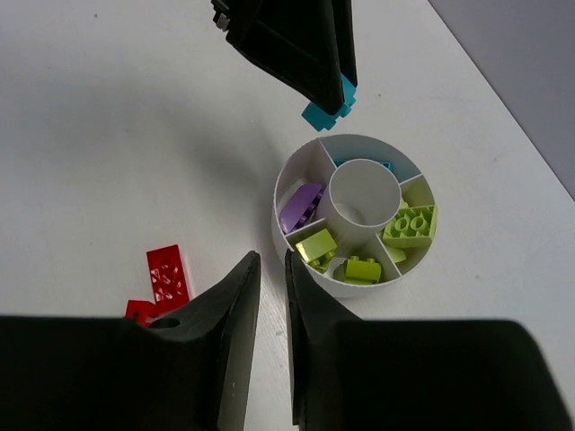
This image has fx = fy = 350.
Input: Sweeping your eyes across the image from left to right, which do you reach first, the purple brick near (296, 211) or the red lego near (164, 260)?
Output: the red lego
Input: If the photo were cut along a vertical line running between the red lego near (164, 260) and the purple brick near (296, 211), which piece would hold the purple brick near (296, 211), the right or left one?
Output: right
